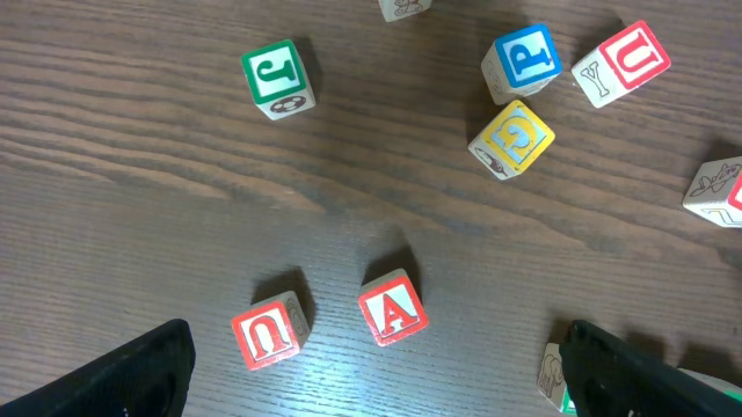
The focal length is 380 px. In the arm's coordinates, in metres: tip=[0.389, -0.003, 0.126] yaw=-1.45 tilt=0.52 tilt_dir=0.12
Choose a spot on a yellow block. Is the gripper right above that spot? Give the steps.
Yellow block: at (510, 137)
Where the gripper would land: (371, 284)
Error right in the image ≈ 0.074 m
Error up in the image ≈ 0.080 m
Image right, in the arm's axes = (cos(yaw), sin(yaw)) = (cos(-1.45), sin(-1.45)) = (0.121, -0.993)
Image up, in the arm's axes = (-sin(yaw), cos(yaw)) = (0.993, 0.121)
Move = error right · image right + error up · image up = 0.074 · (0.121, -0.993) + 0.080 · (0.993, 0.121) = (0.088, -0.064) m
New position = tip + move = (0.389, -0.003) + (0.088, -0.064) = (0.477, -0.067) m
Length of the move = √(0.088² + (-0.064)²) = 0.109 m
Lined up (within 0.02 m)? 0.109 ≥ 0.02, so no
